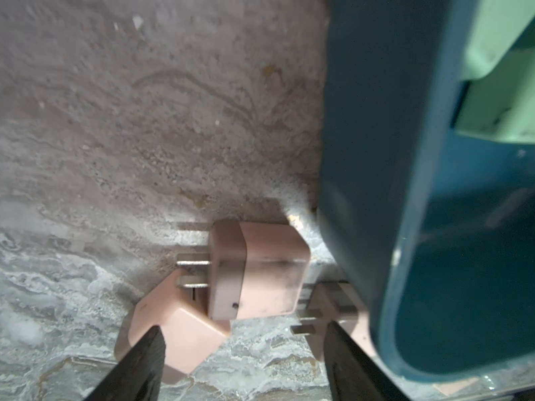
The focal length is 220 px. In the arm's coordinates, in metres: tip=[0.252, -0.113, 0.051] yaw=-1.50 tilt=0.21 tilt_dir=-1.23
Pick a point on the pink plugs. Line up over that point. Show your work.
Pink plugs: pixel (259, 271)
Going straight down, the gripper lands at: (240, 309)
Error right in the image ≈ 0.008 m
Error up in the image ≈ 0.018 m
Image right, in the arm's axes = (cos(yaw), sin(yaw)) = (cos(-1.50), sin(-1.50)) = (0.071, -0.997)
Image up, in the arm's axes = (-sin(yaw), cos(yaw)) = (0.997, 0.071)
Move = error right × image right + error up × image up = 0.008 × (0.071, -0.997) + 0.018 × (0.997, 0.071) = (0.019, -0.007) m
Goal = tip + move = (0.252, -0.113) + (0.019, -0.007) = (0.271, -0.120) m
Distance to move = √(0.019² + (-0.007)²) = 0.02025 m
Lined up before the move (within 0.02 m)? 0.02025 ≥ 0.02, so no
